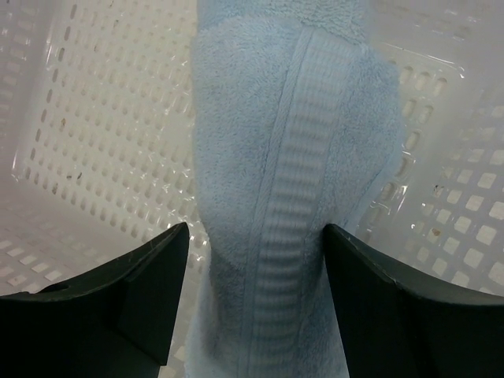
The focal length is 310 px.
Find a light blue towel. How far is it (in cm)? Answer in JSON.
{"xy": [298, 137], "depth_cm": 12.3}
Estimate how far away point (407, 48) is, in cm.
17.2
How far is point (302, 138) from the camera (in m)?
0.124
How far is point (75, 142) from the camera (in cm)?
23.2
